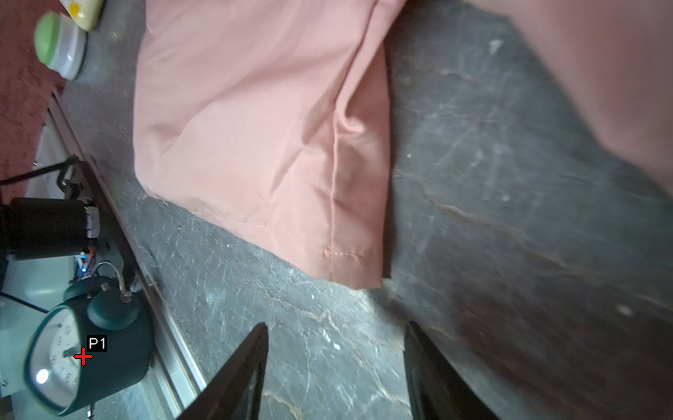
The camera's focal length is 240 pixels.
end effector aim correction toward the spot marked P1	Left: 0.194 m / down: 0.097 m
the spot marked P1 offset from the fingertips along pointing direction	0.056 m
